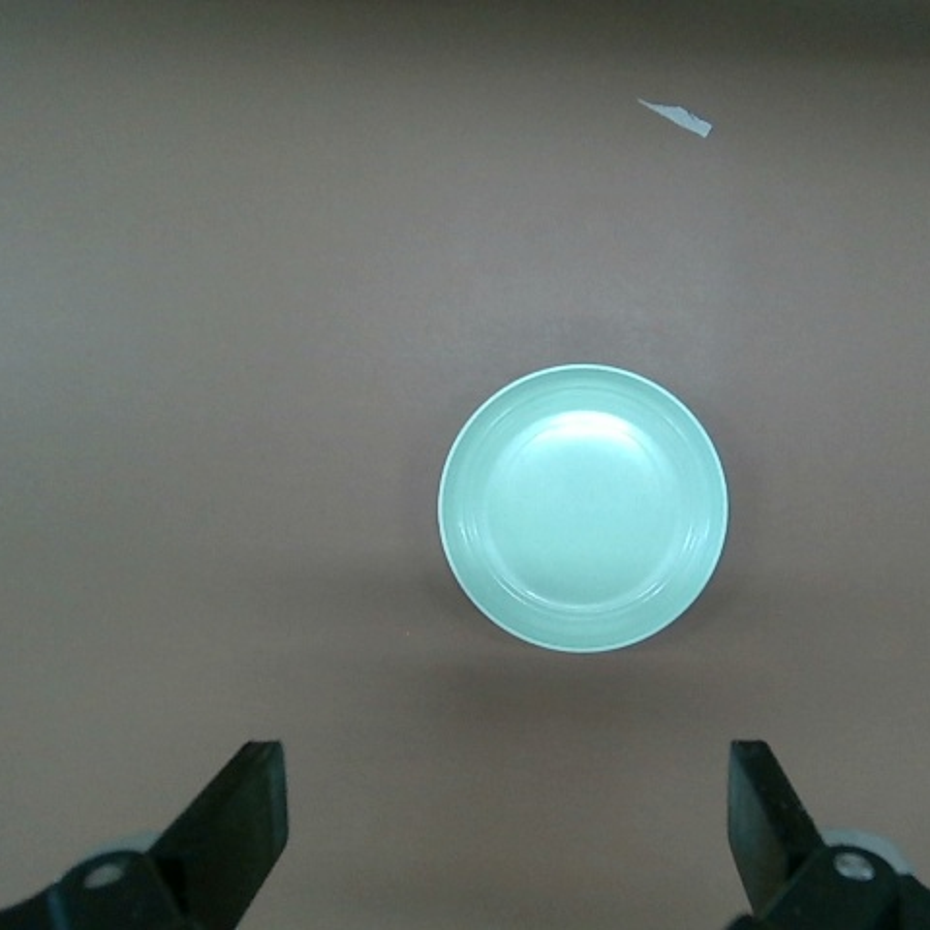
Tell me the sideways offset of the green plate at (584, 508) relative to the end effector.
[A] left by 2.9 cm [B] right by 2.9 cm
B
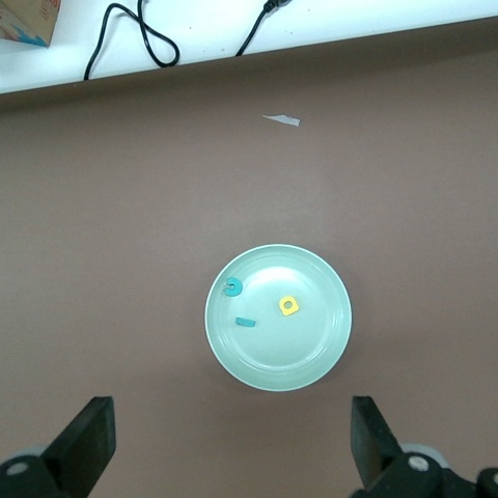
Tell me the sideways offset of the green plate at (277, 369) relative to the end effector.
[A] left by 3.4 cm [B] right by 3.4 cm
B
